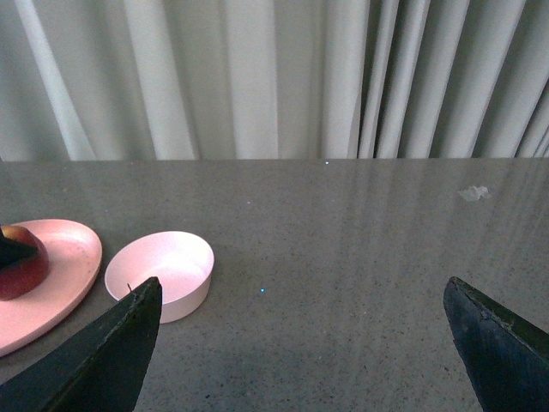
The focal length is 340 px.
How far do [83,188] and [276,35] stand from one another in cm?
44.8

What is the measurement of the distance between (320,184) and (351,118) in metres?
0.143

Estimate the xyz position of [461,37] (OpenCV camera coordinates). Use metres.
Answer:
(0.329, -0.303, 0.594)

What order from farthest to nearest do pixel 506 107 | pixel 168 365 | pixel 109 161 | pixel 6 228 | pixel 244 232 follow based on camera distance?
pixel 109 161
pixel 506 107
pixel 244 232
pixel 6 228
pixel 168 365

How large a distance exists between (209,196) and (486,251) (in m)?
0.441

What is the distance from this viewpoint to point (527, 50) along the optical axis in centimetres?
59.8

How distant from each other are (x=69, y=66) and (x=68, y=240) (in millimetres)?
347

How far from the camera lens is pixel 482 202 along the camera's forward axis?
1.912ft

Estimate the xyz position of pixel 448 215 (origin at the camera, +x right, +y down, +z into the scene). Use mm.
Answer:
(279, 10, 548)

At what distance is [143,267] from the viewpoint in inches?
17.02

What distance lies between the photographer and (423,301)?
0.397 metres

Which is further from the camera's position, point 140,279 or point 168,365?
point 140,279

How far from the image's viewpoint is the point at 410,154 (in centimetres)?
71.7

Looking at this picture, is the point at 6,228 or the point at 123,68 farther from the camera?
the point at 123,68

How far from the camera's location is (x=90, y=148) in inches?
28.50

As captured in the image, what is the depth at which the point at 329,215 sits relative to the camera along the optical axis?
0.553 m

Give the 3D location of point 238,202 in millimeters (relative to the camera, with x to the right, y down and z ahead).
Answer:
(-63, -12, 590)

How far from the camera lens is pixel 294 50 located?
0.608m

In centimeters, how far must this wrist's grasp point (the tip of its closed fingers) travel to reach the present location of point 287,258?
36.6

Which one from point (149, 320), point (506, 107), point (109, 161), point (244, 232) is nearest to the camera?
point (149, 320)

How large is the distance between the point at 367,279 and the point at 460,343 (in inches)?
13.65

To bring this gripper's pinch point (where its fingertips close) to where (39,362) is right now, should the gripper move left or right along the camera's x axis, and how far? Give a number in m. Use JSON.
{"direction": "left", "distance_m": 0.054}

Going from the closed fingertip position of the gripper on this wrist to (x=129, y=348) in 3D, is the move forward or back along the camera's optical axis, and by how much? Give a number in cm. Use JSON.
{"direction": "back", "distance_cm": 1.9}

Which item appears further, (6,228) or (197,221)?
(197,221)

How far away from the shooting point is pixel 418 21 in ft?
1.794

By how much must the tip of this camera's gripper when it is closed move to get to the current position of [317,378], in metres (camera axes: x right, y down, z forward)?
(0.033, 0.137, 0.220)

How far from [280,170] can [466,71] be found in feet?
1.282
